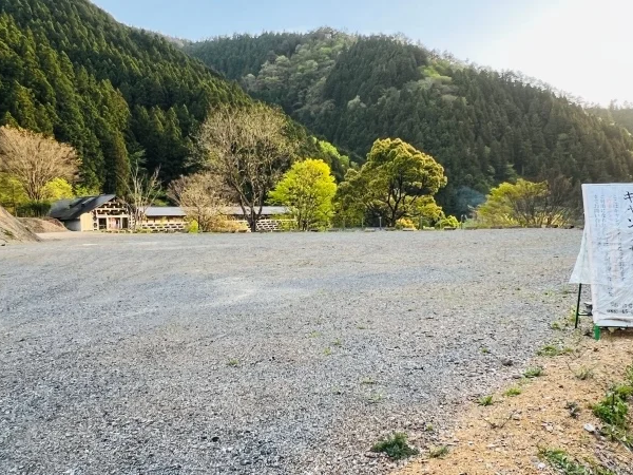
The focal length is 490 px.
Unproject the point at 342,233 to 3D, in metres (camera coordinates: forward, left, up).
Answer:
(18.06, -0.97, 0.14)

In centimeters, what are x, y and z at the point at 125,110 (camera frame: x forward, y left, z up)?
(5018, 1940, 1291)

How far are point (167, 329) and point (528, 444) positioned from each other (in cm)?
340

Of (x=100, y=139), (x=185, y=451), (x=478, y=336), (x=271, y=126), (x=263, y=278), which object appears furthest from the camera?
(x=100, y=139)

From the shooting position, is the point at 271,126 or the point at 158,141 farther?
the point at 158,141

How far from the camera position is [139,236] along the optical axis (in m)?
18.8

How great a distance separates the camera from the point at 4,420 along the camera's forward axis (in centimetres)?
301

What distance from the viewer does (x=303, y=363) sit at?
371 cm

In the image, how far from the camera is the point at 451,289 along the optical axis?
625 centimetres

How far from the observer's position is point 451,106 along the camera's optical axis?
200 ft

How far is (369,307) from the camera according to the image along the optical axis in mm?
5410

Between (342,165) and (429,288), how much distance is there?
4445 cm

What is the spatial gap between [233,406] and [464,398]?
4.75 ft

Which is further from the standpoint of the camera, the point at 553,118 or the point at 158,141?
the point at 553,118

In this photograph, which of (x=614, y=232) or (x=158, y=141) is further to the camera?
(x=158, y=141)

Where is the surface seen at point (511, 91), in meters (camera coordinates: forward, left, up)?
(69.11, -27.91, 20.93)

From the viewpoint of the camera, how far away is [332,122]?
233 ft

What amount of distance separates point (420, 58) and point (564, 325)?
82.2m

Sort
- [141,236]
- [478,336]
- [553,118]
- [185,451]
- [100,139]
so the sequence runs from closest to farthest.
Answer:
[185,451], [478,336], [141,236], [100,139], [553,118]

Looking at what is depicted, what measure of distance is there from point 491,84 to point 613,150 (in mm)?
21880

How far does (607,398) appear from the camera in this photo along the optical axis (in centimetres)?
295

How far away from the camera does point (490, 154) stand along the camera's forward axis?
56.1 meters

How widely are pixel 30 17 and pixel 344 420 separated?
70.4 meters
